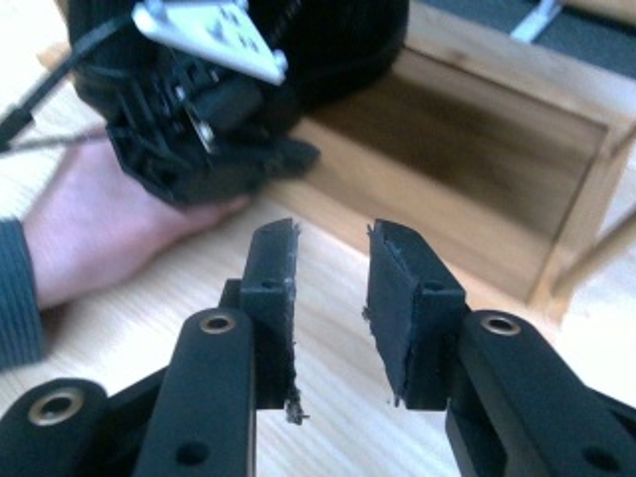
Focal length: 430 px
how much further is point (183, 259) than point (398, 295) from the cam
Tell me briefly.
Subtracting the depth of point (398, 295) from that of point (183, 259) gives 192 millimetres.
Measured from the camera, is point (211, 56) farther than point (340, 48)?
No.
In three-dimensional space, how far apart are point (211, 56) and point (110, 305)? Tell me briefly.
The estimated distance from point (110, 305) to point (211, 56) is 170 millimetres.
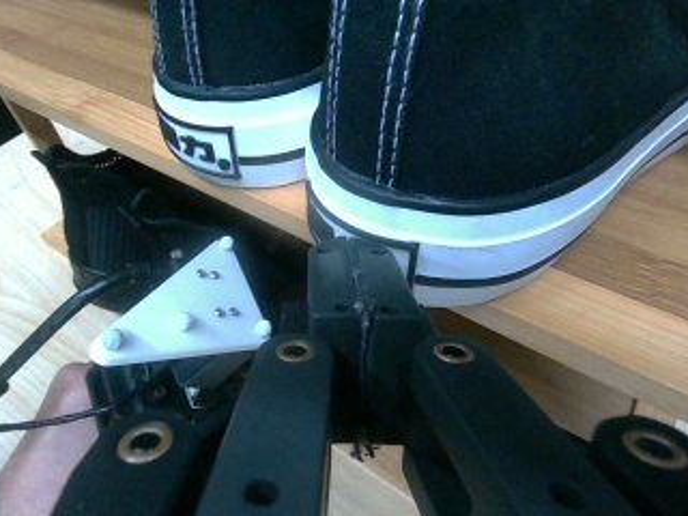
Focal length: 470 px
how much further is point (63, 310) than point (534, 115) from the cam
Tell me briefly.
Subtracting the depth of point (534, 115) from that of point (63, 310) gives 90 millimetres.
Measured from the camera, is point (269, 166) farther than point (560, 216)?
Yes.
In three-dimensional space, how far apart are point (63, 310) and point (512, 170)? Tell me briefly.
The estimated distance from point (512, 170) to point (63, 310) is 180 millimetres.
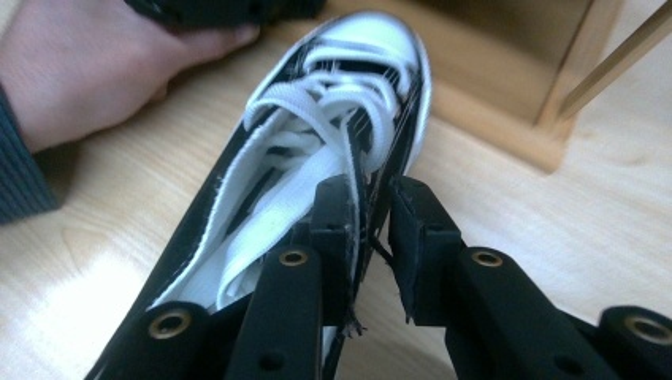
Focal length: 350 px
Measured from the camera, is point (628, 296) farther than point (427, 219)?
Yes.
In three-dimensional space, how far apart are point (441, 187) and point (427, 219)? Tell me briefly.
The estimated distance from point (427, 219) to point (441, 187) is 132 millimetres.
